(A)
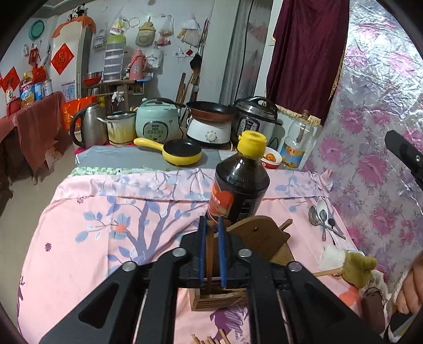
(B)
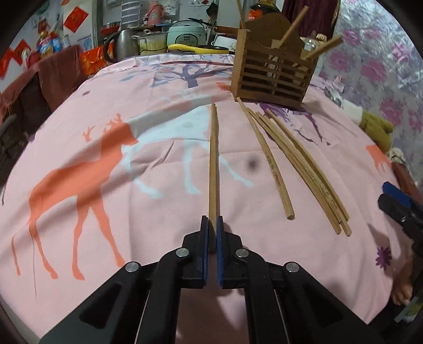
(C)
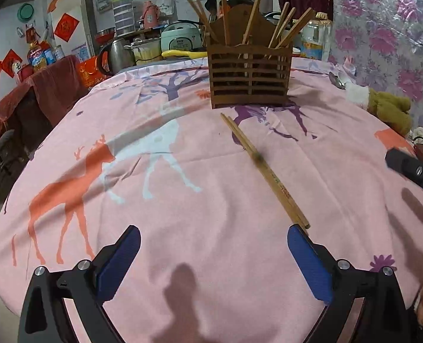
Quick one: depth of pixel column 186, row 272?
approximately 128 millimetres
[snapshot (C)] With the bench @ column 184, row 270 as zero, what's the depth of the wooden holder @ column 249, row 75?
approximately 145 millimetres
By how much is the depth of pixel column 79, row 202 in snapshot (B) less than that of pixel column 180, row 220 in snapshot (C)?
49 millimetres
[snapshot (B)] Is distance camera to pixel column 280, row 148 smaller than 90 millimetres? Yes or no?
no
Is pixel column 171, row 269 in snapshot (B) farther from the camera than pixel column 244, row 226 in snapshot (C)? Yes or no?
no
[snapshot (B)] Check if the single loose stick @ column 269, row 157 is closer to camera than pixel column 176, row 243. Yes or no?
no
